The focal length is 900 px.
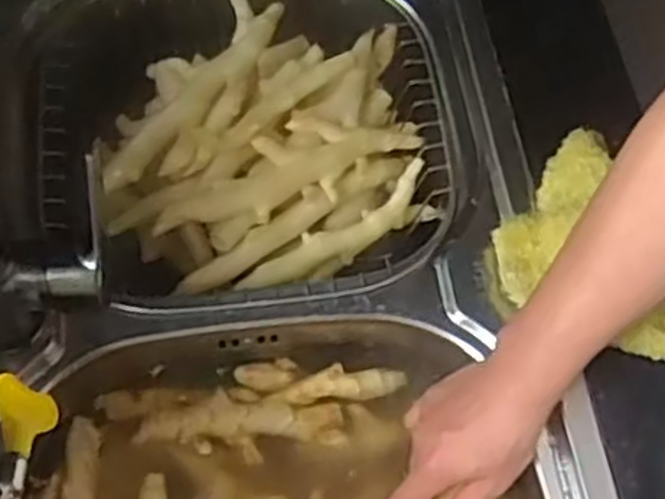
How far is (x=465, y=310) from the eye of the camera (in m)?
0.609

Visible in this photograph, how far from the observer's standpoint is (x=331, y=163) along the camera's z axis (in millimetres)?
660

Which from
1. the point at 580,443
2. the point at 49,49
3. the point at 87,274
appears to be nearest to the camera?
the point at 87,274

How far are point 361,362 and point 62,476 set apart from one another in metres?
0.219

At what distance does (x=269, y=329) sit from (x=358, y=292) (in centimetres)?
6.6

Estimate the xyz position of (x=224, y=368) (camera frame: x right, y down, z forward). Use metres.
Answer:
(-0.078, 0.085, 0.644)

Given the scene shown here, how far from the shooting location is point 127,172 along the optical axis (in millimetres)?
670

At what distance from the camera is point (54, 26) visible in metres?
0.715

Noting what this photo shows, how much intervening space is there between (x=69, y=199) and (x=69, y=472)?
0.191m

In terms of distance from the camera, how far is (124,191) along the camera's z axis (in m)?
0.674

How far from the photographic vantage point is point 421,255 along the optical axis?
0.628m

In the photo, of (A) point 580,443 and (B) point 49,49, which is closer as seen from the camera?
(A) point 580,443

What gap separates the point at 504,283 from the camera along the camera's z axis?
1.983 feet

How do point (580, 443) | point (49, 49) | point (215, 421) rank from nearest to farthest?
point (580, 443) → point (215, 421) → point (49, 49)

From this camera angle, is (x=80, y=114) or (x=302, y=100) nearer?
(x=302, y=100)

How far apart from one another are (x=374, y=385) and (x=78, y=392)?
20.8 cm

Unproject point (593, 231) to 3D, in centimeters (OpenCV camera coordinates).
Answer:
(14.3, -1.0, 49.9)

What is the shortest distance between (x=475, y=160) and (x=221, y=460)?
11.08 inches

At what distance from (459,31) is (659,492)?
0.384 meters

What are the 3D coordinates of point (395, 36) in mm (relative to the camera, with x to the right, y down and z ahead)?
(51, -172, 731)

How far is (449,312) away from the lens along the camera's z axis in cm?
60.9

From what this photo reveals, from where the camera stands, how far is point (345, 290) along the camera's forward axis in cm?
61.1

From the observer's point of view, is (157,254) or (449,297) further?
(157,254)
